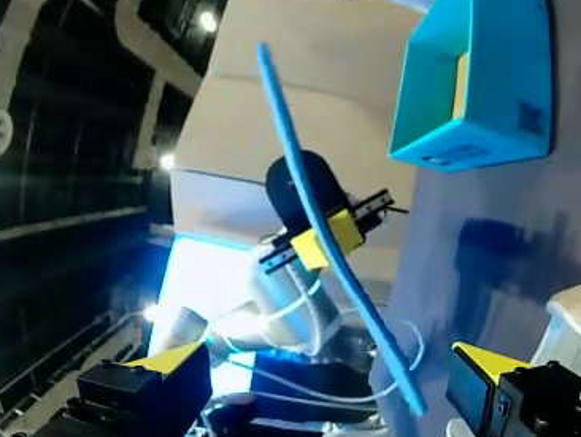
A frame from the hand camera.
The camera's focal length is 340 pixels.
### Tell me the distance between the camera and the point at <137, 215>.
I'd say 4.90 m.

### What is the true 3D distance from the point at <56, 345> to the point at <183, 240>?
About 3.21 m, straight-line.

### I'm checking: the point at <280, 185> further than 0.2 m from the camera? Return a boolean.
True

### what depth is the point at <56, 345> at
That's 3.41 m.

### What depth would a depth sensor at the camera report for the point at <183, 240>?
It's roughly 2.05 m from the lens.

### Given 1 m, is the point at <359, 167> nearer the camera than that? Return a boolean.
False

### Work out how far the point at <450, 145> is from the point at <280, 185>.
roughly 0.29 m

